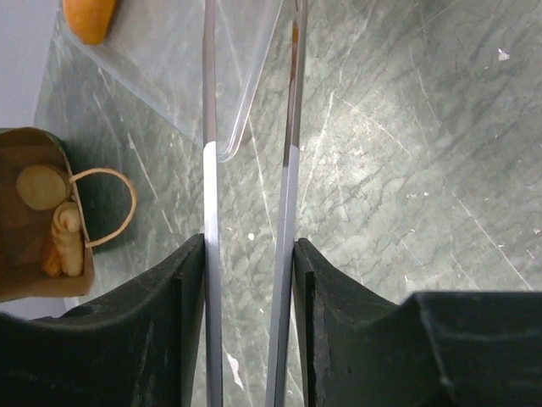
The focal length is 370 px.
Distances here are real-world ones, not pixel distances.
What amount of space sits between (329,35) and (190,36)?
159 millimetres

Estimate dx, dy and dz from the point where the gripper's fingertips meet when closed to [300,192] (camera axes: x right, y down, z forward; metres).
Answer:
(0.030, -0.026, 0.132)

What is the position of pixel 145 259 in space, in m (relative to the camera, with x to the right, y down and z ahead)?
(-0.165, 0.074, 0.478)

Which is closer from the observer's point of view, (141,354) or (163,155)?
(141,354)

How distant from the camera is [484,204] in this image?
0.196m

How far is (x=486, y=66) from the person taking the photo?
0.186 metres

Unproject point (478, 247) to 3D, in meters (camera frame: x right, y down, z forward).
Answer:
(0.113, 0.024, 0.201)

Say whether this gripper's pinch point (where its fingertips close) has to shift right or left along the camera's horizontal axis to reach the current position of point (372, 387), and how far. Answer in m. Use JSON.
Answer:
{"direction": "right", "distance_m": 0.022}

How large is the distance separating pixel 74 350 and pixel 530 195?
0.206 meters

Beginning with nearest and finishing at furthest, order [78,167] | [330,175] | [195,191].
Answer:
[330,175], [195,191], [78,167]

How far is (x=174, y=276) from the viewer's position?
3.96 inches

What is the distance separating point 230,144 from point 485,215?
208mm

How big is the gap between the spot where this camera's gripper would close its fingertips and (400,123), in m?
0.130

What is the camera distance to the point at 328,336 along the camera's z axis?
0.219 ft

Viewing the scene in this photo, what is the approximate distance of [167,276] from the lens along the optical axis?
0.100 m

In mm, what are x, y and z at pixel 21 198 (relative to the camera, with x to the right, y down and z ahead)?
(-379, -7, 547)

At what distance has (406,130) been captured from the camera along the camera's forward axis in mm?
218

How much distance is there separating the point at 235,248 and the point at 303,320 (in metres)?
0.246

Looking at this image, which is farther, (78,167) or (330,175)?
(78,167)

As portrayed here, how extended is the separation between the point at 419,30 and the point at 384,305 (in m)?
0.182

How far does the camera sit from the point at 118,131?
473 millimetres

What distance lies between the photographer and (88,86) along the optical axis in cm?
51.7

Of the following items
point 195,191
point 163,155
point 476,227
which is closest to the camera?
point 476,227

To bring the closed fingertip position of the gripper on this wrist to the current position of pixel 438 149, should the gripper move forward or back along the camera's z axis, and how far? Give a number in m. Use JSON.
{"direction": "forward", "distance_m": 0.059}

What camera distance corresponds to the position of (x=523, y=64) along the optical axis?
17.5 centimetres

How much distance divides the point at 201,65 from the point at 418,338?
13.57 inches

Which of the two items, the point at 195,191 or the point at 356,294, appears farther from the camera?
the point at 195,191
